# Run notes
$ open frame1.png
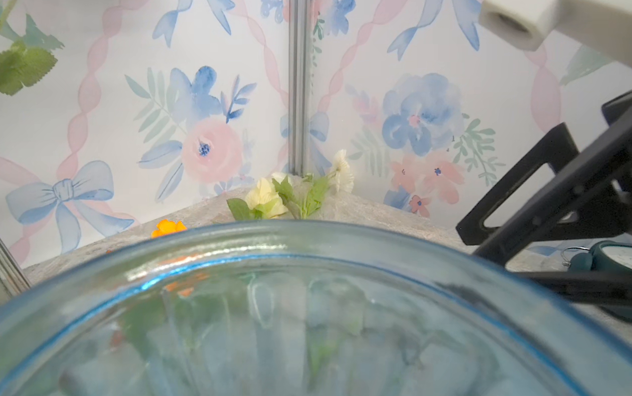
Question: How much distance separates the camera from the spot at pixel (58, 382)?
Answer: around 53 mm

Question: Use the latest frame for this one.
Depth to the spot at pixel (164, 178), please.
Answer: around 593 mm

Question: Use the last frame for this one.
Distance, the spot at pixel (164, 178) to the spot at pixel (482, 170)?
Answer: around 554 mm

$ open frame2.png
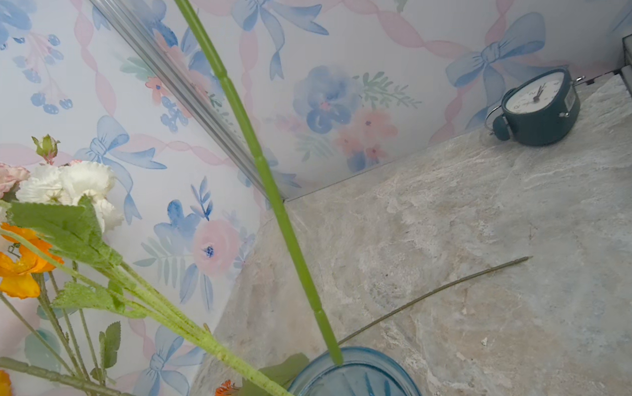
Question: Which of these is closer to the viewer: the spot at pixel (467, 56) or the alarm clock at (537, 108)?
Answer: the alarm clock at (537, 108)

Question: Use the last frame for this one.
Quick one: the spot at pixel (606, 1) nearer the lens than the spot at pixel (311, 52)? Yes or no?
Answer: yes

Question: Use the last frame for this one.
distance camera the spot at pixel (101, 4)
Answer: around 673 mm

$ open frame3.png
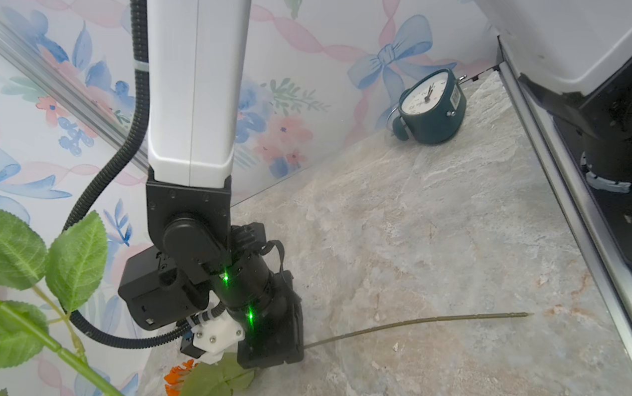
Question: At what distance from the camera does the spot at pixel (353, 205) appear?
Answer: around 538 mm

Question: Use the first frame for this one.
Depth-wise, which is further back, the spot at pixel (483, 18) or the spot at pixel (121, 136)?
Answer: the spot at pixel (121, 136)

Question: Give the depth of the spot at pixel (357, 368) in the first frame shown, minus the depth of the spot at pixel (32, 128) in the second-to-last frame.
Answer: -469 mm

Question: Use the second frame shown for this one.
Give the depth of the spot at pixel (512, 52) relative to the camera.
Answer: around 604 mm

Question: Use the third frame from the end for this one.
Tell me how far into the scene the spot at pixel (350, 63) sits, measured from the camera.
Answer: around 699 mm

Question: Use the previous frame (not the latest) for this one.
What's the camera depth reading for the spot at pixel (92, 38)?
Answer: around 657 mm

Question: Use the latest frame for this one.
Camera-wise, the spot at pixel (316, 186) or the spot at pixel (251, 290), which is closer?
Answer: the spot at pixel (251, 290)

